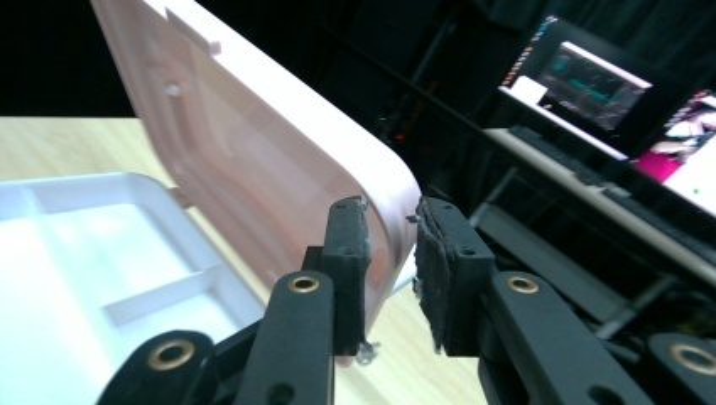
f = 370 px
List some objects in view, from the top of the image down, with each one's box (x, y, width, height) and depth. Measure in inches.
1. computer monitor: [500, 17, 186, 143]; 65.7 in
2. computer monitor: [635, 89, 81, 127]; 60.3 in
3. black keyboard: [508, 125, 98, 61]; 68.7 in
4. black keyboard: [603, 189, 113, 76]; 53.8 in

